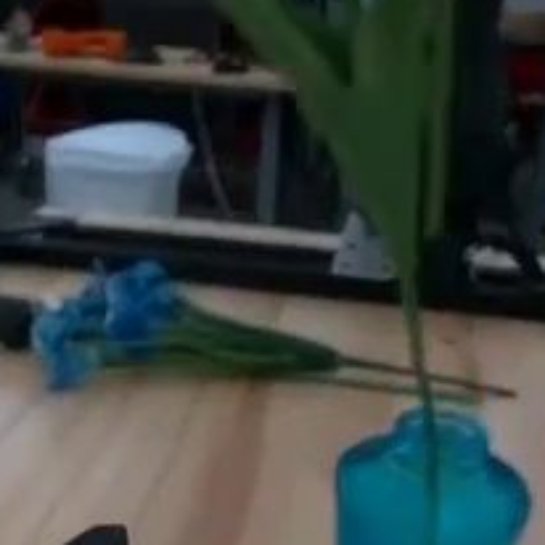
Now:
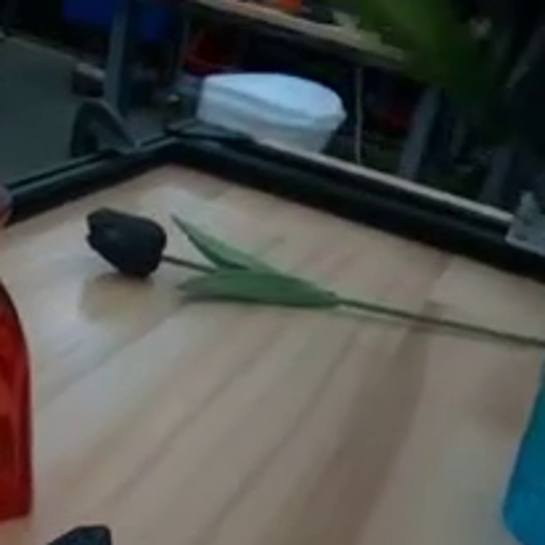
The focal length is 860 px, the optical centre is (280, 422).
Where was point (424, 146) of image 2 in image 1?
[277, 161]
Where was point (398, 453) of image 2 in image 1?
[242, 526]
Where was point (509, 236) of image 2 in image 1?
[334, 266]
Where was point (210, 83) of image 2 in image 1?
[52, 146]
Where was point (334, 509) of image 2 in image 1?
out of view
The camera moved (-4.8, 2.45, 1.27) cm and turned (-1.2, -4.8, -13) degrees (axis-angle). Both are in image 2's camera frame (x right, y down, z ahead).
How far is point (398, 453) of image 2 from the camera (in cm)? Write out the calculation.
Same point in image 1: (242, 526)
Lens distortion: small
With the camera's turn undone = (242, 526) rotated by (1.2, 4.8, 13) degrees = (293, 505)
Parallax in x = 293 - 398 = -105 px
Pixels from centre = 293 - 280 = 13 px
Depth = (focal length * move right - pixels from centre * move ahead) / parallax = (860 * (-4.8) - 13 * 1.27) / (-105) = (-4128 - 16.51) / (-105) = -4144.51 / (-105) = 39.5 cm
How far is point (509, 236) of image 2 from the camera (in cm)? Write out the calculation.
Same point in image 1: (334, 266)
Lens distortion: small
With the camera's turn undone = (334, 266) rotated by (1.2, 4.8, 13) degrees = (443, 270)
Parallax in x = 443 - 509 = -66 px
Pixels from centre = 443 - 280 = 163 px
Depth = (focal length * move right - pixels from centre * move ahead) / parallax = (860 * (-4.8) - 163 * 1.27) / (-66) = (-4128 - 207.01) / (-66) = -4335.01 / (-66) = 65.7 cm
